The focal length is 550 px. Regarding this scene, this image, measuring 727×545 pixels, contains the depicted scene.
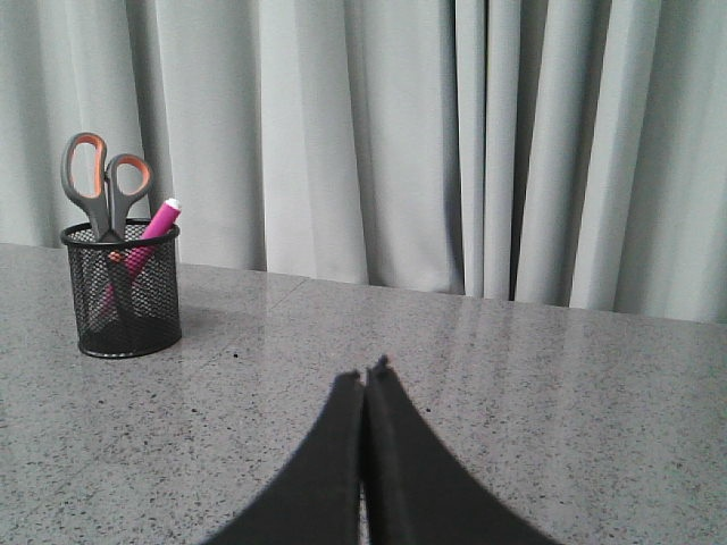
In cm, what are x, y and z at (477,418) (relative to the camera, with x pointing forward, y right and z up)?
(38.5, 7.6, -10.9)

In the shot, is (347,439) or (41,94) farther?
(41,94)

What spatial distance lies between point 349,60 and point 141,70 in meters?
0.266

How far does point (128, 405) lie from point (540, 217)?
1.468 feet

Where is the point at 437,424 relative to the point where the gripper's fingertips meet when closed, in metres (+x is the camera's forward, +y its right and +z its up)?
(0.258, 0.046, -0.078)

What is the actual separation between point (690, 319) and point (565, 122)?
248 mm

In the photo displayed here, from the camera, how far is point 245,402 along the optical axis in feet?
1.288

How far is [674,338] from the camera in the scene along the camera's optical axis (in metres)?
0.532

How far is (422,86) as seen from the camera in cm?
61.9

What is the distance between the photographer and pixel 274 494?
0.071 metres

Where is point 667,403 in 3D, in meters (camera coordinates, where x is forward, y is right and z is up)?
(0.414, 0.221, -0.105)

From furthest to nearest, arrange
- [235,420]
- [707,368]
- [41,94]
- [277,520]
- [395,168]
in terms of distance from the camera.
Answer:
[41,94]
[395,168]
[707,368]
[235,420]
[277,520]

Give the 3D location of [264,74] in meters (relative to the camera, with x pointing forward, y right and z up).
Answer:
(0.633, -0.118, 0.212)

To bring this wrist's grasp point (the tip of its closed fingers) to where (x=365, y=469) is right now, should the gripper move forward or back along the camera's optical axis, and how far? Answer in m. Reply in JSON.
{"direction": "back", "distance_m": 0.029}

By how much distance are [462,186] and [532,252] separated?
0.355 ft

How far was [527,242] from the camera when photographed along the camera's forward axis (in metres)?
0.628

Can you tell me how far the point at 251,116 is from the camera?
67.8 centimetres

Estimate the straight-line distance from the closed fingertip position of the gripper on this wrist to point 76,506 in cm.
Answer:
24.6

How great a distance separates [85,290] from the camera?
0.445 metres

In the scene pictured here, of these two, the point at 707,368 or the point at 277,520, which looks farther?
the point at 707,368

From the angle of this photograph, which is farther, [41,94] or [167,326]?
[41,94]

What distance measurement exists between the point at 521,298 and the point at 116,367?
1.413 feet

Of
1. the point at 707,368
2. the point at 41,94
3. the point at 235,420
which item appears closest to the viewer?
the point at 235,420

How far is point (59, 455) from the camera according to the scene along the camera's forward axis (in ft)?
1.074

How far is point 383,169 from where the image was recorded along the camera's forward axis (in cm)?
66.2

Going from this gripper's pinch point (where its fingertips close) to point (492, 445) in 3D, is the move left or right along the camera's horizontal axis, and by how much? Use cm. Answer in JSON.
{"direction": "right", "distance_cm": 7.8}

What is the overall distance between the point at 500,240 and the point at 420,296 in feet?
0.361
